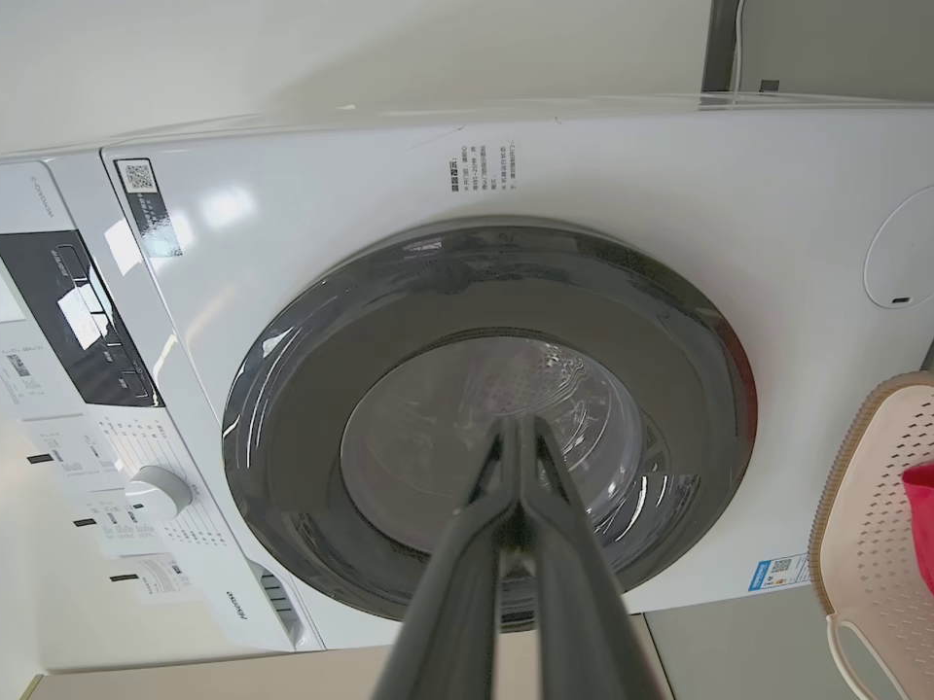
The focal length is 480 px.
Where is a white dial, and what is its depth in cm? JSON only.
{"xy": [158, 492], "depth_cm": 47.4}
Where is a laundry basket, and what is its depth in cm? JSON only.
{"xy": [923, 409], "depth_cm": 41.4}
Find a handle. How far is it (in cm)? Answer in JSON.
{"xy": [837, 623], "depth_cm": 48.3}
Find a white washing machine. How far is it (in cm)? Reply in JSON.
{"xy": [651, 268], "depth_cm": 36.0}
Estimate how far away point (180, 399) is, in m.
0.437
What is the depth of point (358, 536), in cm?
50.2
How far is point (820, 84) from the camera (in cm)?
63.2
